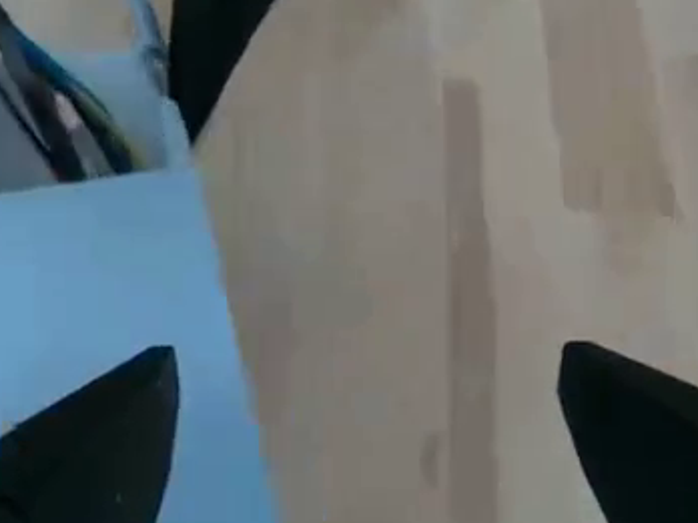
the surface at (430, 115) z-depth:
10 inches
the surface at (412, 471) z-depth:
8 inches
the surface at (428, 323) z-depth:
9 inches
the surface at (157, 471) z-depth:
4 inches
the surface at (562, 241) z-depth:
9 inches
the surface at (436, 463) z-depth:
8 inches
